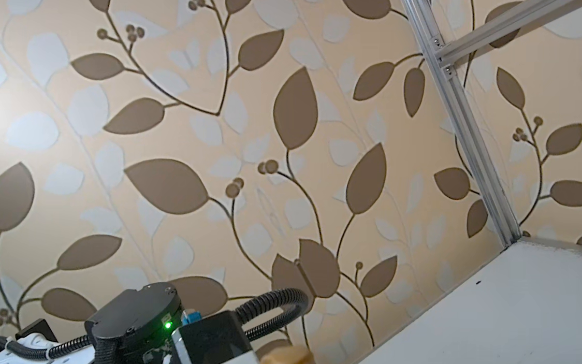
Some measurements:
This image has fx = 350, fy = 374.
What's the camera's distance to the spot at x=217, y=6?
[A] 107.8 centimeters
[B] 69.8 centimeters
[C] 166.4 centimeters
B
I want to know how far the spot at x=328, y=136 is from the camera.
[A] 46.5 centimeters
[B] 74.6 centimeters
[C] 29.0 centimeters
B
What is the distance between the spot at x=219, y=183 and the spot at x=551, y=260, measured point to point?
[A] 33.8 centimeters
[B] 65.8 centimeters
B
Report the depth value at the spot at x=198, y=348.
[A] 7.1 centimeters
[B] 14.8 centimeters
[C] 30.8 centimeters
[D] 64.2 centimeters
B
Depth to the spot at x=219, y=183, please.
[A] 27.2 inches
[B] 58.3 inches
A
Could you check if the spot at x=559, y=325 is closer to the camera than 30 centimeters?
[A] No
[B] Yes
A
